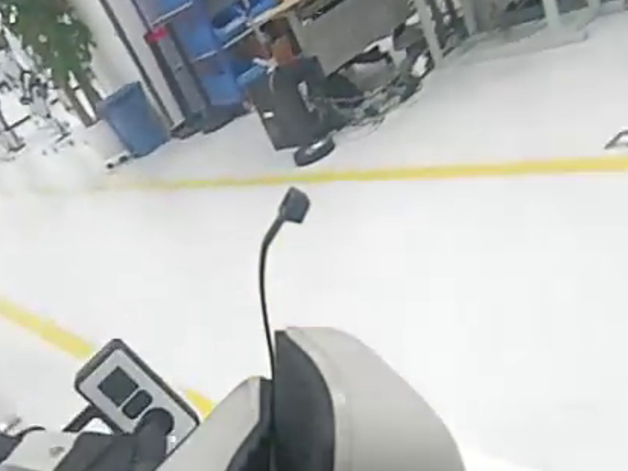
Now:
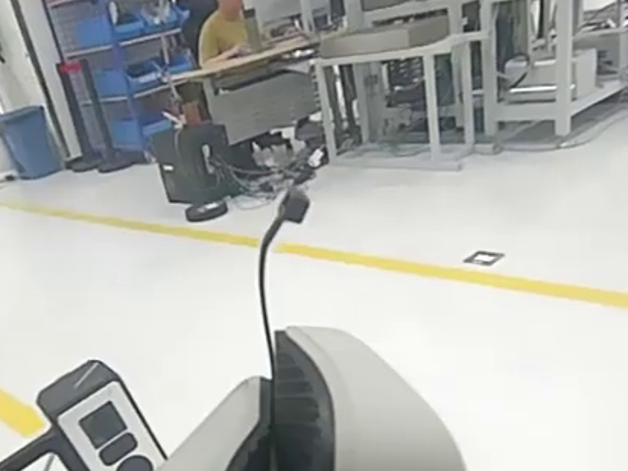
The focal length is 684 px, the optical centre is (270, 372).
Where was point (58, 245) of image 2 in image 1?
[178, 216]
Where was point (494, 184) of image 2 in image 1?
out of view
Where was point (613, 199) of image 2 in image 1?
out of view
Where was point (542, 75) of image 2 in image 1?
out of view
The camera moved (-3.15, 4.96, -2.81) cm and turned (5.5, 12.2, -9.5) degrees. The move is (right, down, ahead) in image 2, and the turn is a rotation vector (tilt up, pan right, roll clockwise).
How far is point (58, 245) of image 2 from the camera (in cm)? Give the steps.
Match in image 1: (178, 216)
Lens distortion: small
With the camera's turn undone = (178, 216) rotated by (-5.5, -12.2, 9.5) degrees = (50, 252)
Shift in x = 50 − 58 = -8 px, too small to triangulate
Estimated depth ≈ 398.1 cm
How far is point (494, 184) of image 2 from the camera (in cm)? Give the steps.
Match in image 1: out of view, so can't triangulate
Estimated depth ≈ 335.7 cm
